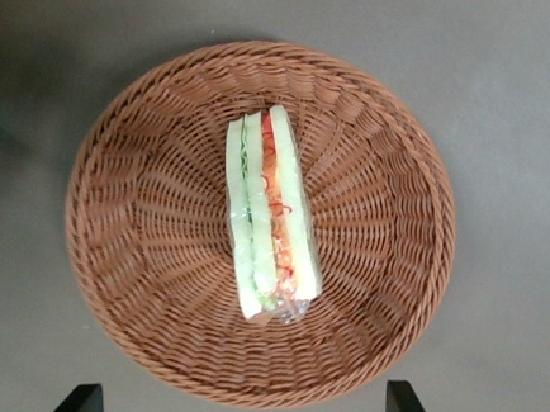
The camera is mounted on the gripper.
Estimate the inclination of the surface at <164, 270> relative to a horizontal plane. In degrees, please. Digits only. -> 5
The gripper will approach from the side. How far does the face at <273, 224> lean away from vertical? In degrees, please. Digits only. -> 51
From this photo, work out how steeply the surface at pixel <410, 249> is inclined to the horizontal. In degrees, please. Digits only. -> 64
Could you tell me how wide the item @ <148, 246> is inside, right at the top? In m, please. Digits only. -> 0.272
